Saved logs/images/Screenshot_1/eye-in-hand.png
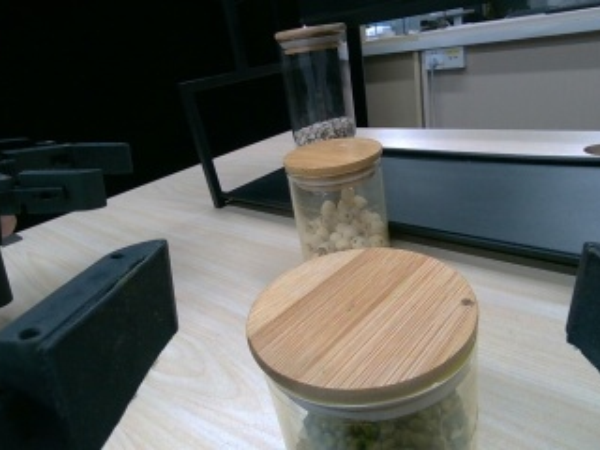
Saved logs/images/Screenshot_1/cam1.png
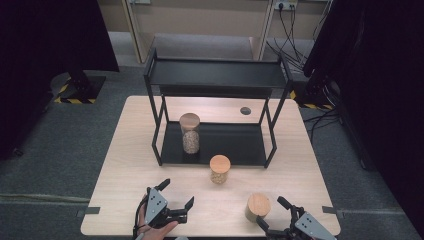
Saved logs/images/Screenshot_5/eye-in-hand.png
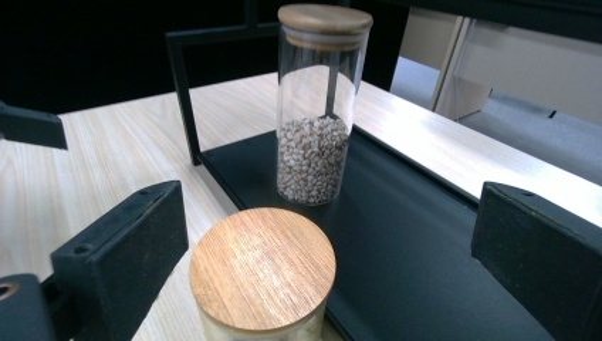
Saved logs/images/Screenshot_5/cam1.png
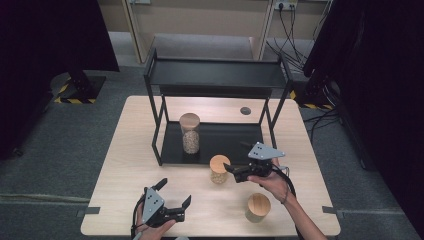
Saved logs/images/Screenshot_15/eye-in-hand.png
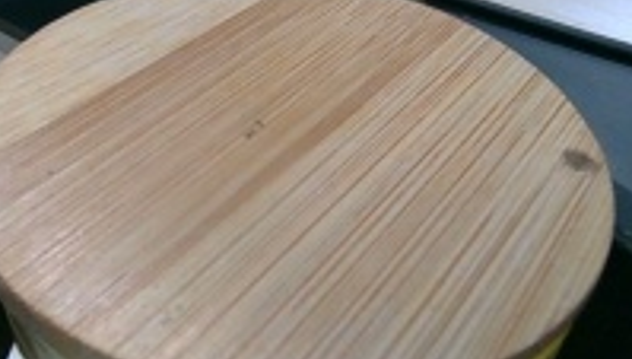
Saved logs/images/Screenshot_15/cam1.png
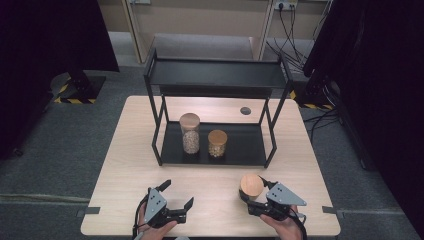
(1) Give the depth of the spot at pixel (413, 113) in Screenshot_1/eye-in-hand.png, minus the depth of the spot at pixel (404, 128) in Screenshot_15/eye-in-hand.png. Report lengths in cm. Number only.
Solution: 226.0
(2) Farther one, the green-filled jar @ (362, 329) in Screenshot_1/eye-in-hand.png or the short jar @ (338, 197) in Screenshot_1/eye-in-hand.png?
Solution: short jar
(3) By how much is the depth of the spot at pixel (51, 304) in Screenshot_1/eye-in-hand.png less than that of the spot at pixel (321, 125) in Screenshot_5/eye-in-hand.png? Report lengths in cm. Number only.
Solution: 22.2
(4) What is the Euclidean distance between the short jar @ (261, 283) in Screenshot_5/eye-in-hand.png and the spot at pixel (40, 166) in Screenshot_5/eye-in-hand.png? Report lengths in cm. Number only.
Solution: 39.9
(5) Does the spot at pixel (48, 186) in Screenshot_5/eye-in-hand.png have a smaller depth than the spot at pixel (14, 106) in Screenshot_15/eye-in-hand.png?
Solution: No.
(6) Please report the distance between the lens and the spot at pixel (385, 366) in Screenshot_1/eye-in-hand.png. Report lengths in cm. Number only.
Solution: 10.9
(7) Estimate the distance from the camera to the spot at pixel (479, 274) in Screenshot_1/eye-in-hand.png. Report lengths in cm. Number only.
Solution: 30.2
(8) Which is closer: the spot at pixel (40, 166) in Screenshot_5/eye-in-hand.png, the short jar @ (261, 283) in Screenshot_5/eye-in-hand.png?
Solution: short jar @ (261, 283) in Screenshot_5/eye-in-hand.png
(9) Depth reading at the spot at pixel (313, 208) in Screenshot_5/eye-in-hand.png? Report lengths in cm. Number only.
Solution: 35.0
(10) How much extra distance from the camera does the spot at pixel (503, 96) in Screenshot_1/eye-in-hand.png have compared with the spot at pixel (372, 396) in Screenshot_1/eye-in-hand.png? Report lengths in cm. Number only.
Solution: 183.6
